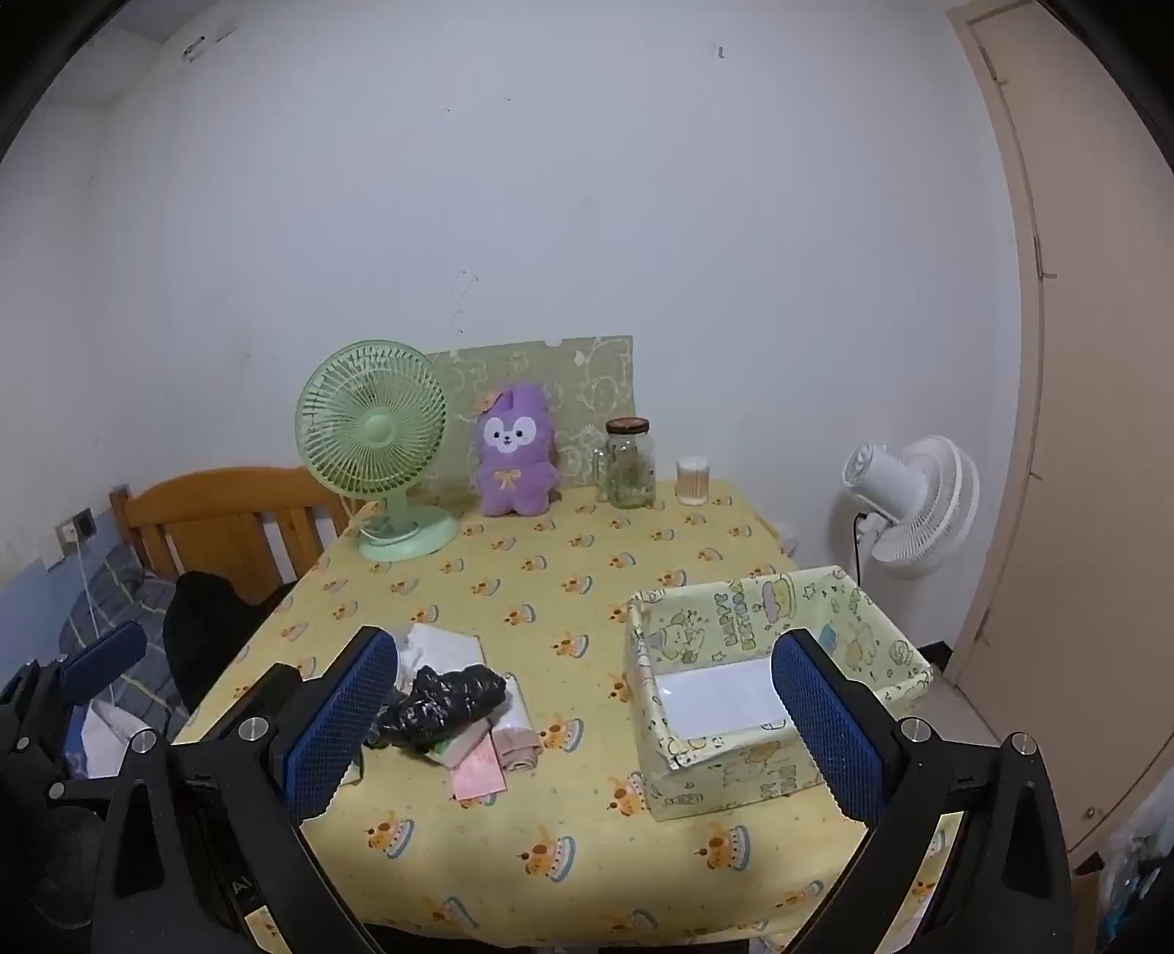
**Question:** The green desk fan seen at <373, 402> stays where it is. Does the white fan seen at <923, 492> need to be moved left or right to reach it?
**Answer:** left

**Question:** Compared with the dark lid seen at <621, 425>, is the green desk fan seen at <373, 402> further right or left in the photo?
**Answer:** left

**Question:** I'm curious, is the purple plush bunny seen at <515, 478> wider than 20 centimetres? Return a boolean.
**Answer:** false

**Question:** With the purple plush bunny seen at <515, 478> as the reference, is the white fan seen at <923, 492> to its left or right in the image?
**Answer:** right

